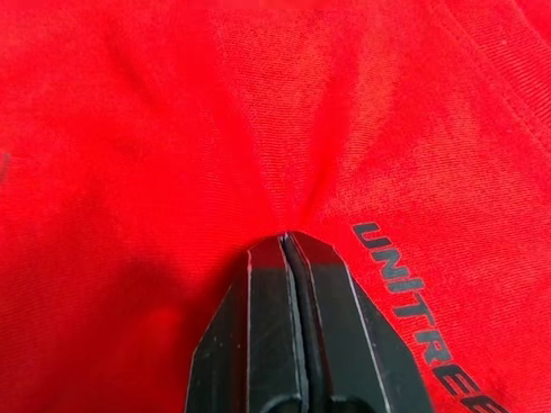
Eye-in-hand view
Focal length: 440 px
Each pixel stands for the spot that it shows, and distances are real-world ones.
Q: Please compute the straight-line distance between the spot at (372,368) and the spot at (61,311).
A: approx 6.1 centimetres
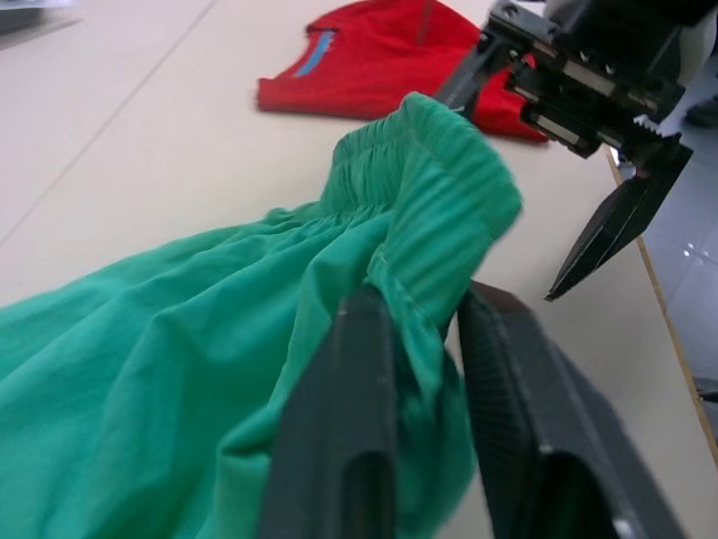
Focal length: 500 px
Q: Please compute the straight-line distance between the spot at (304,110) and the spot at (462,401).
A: approx 35.2 centimetres
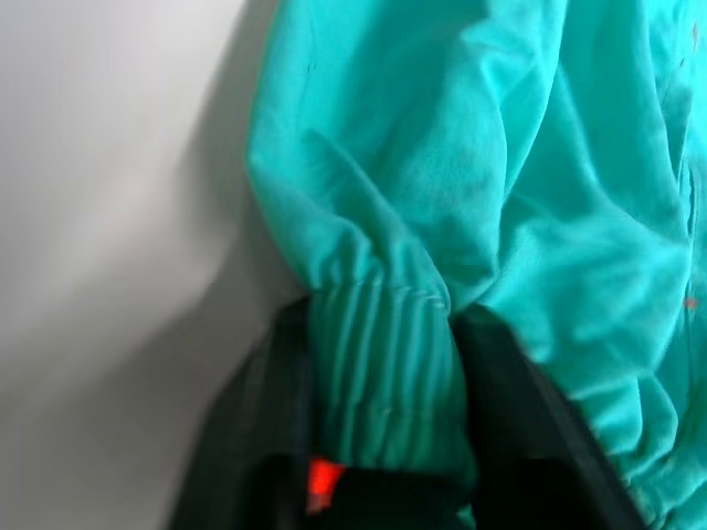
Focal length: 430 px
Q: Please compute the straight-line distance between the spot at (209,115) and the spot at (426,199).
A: approx 4.9 centimetres
